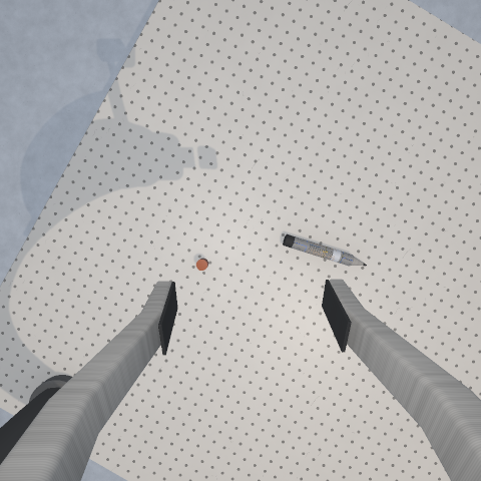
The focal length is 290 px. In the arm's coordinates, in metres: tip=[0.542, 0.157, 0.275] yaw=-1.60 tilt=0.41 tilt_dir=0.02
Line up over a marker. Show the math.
Marker: at (321, 251)
Spot straight below the gripper: (243, 251)
Offset right in the picture ≈ 0.119 m
Offset up in the picture ≈ 0.001 m
Picture right, in the arm's axes = (cos(yaw), sin(yaw)) = (cos(-1.60), sin(-1.60)) = (-0.029, -1.000)
Picture up, in the arm's axes = (-sin(yaw), cos(yaw)) = (1.000, -0.029)
Move = offset right × picture right + offset up × picture up = 0.119 × (-0.029, -1.000) + 0.001 × (1.000, -0.029) = (-0.002, -0.119) m
Target = tip + move = (0.542, 0.157) + (-0.002, -0.119) = (0.540, 0.038) m
Distance to move = √((-0.002)² + (-0.119)²) = 0.119 m
Lined up before moving (within 0.02 m)? 0.119 ≥ 0.02, so no
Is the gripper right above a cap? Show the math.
Cap: at (201, 264)
Spot straight below the gripper: (243, 251)
Offset right in the picture ≈ -0.064 m
Offset up in the picture ≈ -0.017 m
Picture right, in the arm's axes = (cos(yaw), sin(yaw)) = (cos(-1.60), sin(-1.60)) = (-0.029, -1.000)
Picture up, in the arm's axes = (-sin(yaw), cos(yaw)) = (1.000, -0.029)
Move = offset right × picture right + offset up × picture up = -0.064 × (-0.029, -1.000) + (-0.017) × (1.000, -0.029) = (-0.015, 0.064) m
Target = tip + move = (0.542, 0.157) + (-0.015, 0.064) = (0.527, 0.221) m
Distance to move = √((-0.015)² + 0.064²) = 0.066 m
Lined up (within 0.02 m)? 0.066 ≥ 0.02, so no
